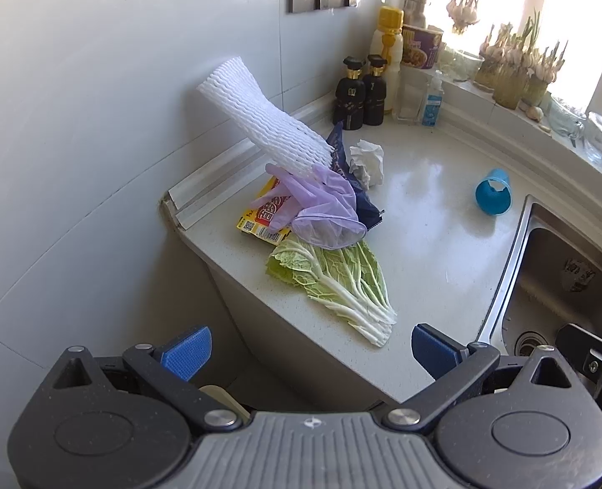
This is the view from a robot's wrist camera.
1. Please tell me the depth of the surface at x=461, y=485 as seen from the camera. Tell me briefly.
I'd say 0.036 metres.
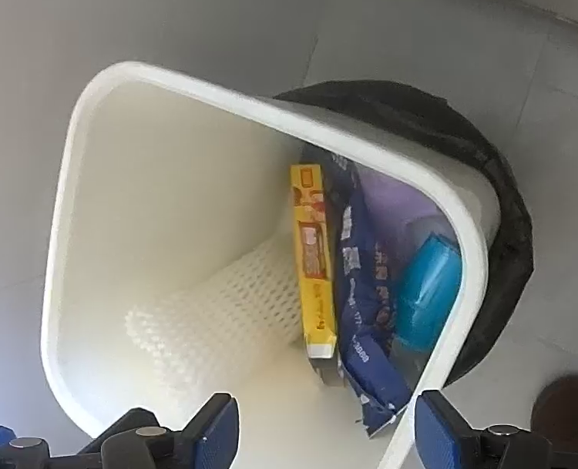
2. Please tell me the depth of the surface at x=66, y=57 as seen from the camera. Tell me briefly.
I'd say 0.406 metres.
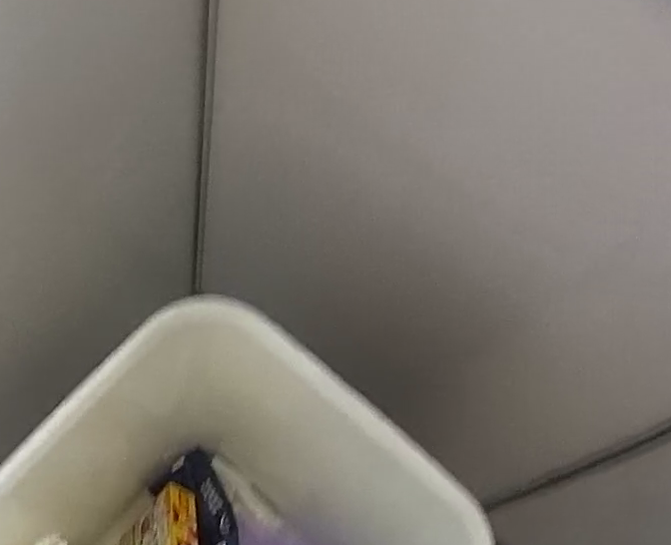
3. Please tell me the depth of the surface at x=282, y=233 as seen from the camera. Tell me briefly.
I'd say 0.525 metres.
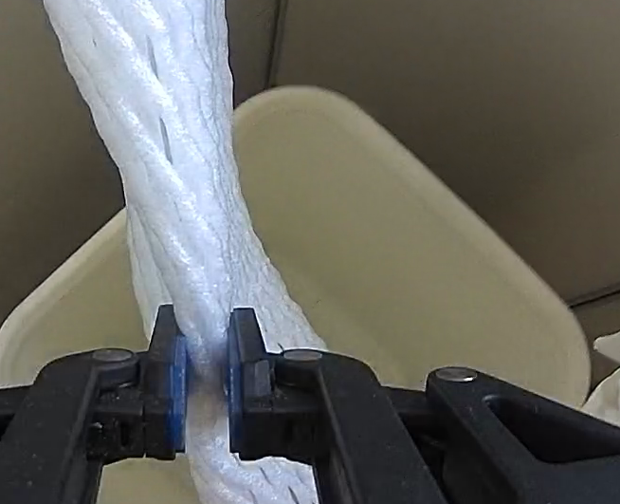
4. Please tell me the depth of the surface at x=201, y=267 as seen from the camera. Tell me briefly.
I'd say 0.131 metres.
